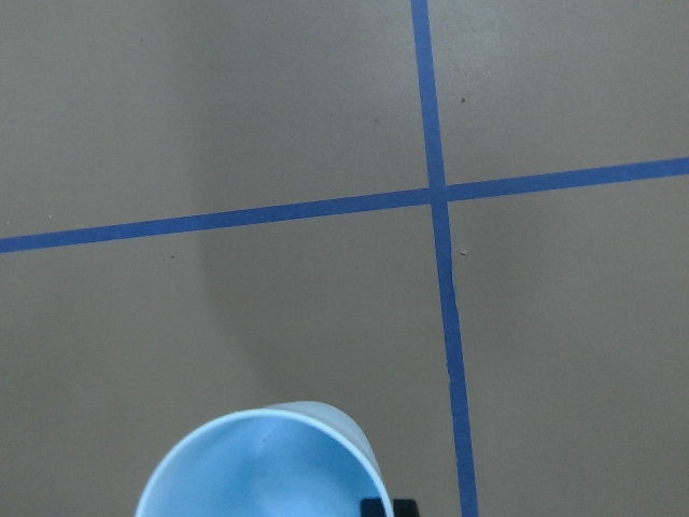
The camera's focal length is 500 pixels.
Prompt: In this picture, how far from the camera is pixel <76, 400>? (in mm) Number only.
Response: 336

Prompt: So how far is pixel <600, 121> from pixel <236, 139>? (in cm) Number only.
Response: 22.8

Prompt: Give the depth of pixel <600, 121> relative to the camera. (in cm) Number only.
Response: 30.0

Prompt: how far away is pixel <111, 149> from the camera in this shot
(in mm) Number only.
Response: 339

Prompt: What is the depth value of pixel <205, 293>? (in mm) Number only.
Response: 327

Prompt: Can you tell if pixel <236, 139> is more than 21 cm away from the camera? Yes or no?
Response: Yes.

